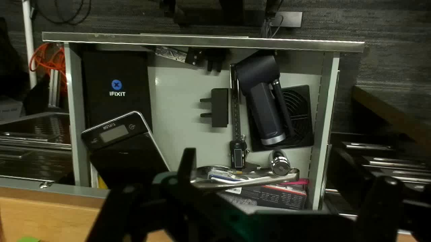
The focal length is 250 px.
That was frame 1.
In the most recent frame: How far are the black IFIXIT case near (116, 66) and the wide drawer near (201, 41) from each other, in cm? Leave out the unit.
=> 19.1
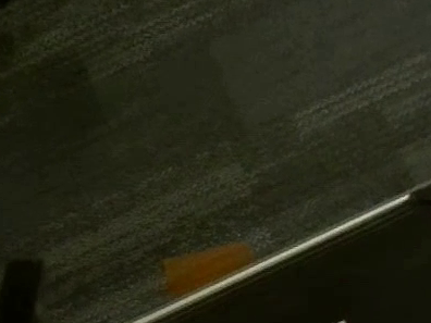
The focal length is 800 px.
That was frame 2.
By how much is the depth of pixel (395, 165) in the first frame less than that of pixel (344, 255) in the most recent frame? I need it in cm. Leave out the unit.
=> 25.7
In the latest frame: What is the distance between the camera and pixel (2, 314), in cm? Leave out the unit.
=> 12.9
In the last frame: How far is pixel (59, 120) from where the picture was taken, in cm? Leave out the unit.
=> 121.1
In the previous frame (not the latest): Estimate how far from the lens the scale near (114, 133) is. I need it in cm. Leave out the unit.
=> 52.2
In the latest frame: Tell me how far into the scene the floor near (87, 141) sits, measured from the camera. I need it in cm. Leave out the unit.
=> 121.9
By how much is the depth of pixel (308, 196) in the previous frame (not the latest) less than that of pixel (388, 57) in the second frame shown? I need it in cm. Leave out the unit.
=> 75.3
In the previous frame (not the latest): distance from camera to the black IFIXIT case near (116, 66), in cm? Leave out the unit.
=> 50.0
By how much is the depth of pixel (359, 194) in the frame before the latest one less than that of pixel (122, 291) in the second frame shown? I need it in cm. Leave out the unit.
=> 111.4
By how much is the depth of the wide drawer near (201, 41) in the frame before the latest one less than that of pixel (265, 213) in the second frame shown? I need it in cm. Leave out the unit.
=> 82.4
